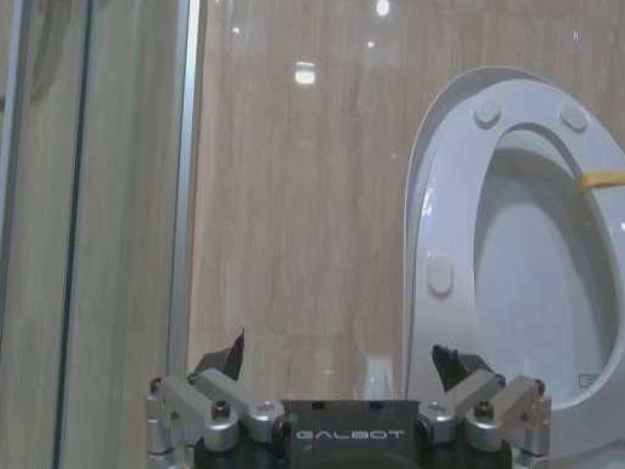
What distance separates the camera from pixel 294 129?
0.876 m

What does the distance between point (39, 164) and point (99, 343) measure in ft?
0.651

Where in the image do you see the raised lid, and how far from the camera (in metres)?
(538, 265), 0.593 metres

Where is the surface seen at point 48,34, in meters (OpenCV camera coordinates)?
(-0.298, -0.170, 0.445)

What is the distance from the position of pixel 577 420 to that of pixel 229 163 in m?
0.707

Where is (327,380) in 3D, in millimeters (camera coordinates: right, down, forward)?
(29, 232, 827)

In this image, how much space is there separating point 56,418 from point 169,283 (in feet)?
1.163

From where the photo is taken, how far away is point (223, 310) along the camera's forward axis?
2.710 feet

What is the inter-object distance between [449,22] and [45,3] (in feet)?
2.599

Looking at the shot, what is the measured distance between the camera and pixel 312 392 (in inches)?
32.76

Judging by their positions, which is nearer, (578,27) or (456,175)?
(456,175)

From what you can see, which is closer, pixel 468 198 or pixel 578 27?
pixel 468 198

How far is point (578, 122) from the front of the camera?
57.2 centimetres

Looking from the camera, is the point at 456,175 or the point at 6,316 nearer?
the point at 6,316

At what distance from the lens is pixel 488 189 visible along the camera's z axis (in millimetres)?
602

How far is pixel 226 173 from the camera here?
2.822 feet

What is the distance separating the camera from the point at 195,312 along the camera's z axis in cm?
82.1

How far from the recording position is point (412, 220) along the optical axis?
535mm
